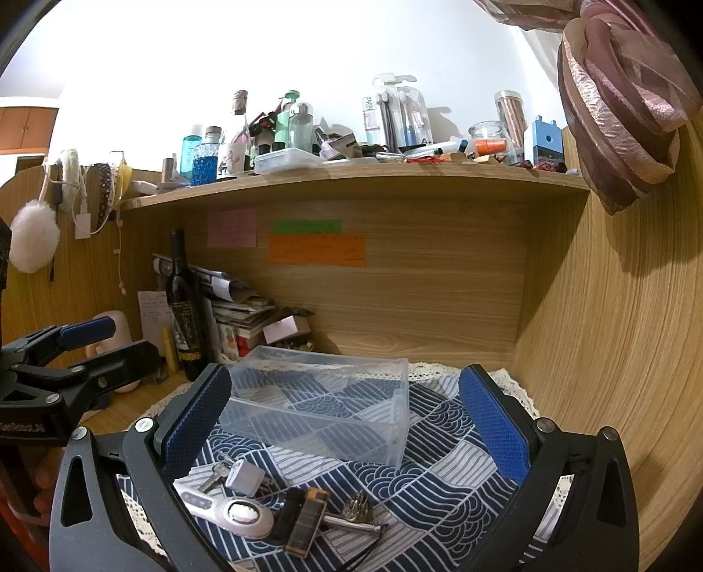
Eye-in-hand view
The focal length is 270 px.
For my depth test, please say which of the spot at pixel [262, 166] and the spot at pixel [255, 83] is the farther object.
The spot at pixel [255, 83].
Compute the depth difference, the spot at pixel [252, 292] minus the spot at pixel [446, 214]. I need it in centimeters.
12.4 cm.
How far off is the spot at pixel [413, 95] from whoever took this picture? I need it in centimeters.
38.2 cm.
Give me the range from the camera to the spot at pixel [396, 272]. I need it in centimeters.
50.1 cm.
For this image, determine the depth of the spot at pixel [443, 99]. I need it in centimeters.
41.3 cm.
